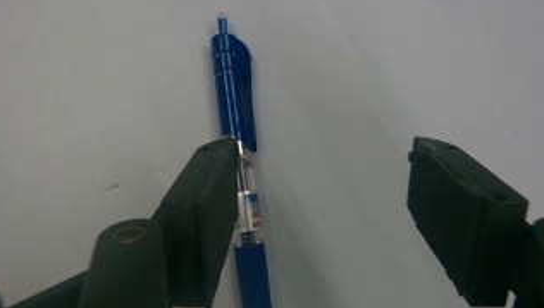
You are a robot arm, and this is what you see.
Find out if point x=303, y=143 is farther than 28 cm from the camera
Reply YES or NO.
Answer: NO
Point x=252, y=105: less than 7 cm from camera? Reply YES or NO.
Answer: NO
From this vantage point, how far off is point x=102, y=124? Use a full sentence.
Answer: The photo places point x=102, y=124 at a depth of 15.0 cm.
Tell me the distance between the camera and point x=374, y=174. Use a full sentence.
Answer: From where the picture was taken, point x=374, y=174 is about 16.5 cm away.
Report the depth value at point x=267, y=104. Use a full sentence.
Answer: The camera is separated from point x=267, y=104 by 16.3 cm.
Distance of point x=152, y=195 from the lens? Use a full sentence.
Answer: Seen from the camera, point x=152, y=195 lies at a depth of 14.8 cm.
Work out how far point x=255, y=12 is from the camera's viewpoint. Use a full sentence.
Answer: Point x=255, y=12 appears at a camera distance of 16.9 cm.
